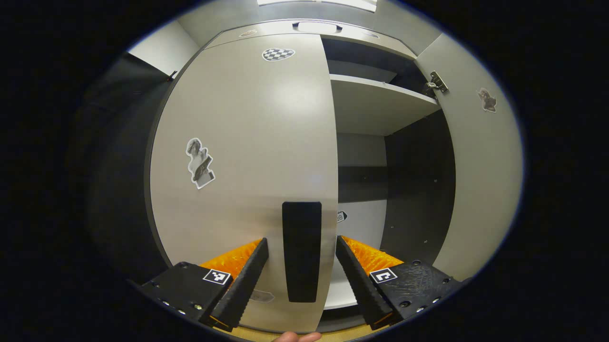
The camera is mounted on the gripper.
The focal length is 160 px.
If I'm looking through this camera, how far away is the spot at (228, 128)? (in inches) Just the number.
5.2
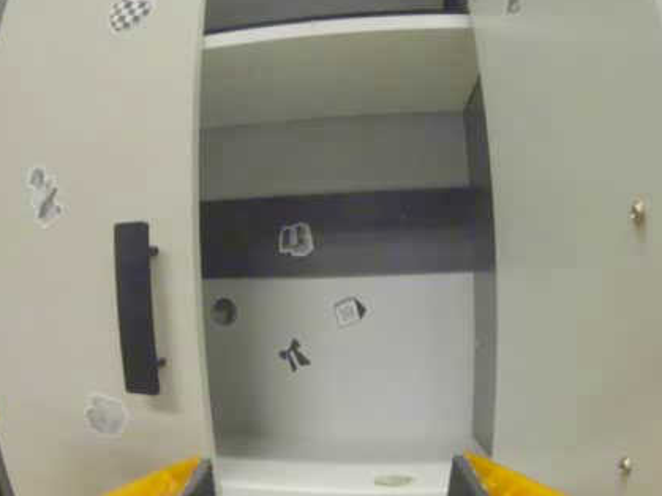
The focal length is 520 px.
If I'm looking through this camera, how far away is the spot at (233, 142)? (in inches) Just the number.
26.1
